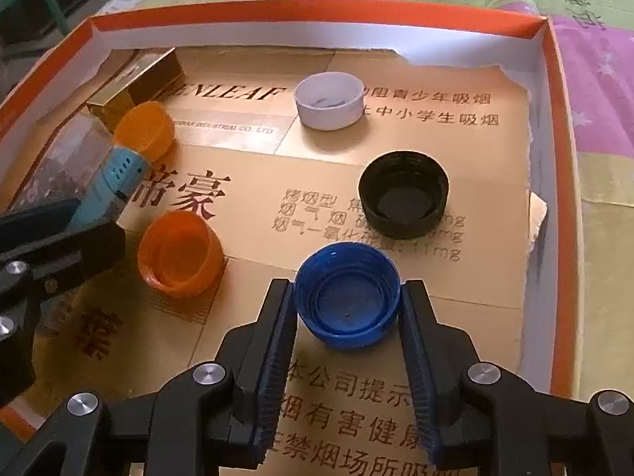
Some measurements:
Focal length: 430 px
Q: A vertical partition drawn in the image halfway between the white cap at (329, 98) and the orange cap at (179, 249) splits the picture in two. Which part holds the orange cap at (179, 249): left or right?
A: Left.
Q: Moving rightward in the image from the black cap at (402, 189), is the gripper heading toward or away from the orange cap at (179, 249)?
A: Away from.
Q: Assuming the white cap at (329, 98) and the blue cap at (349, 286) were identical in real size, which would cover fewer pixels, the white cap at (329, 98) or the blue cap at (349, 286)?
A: The white cap.
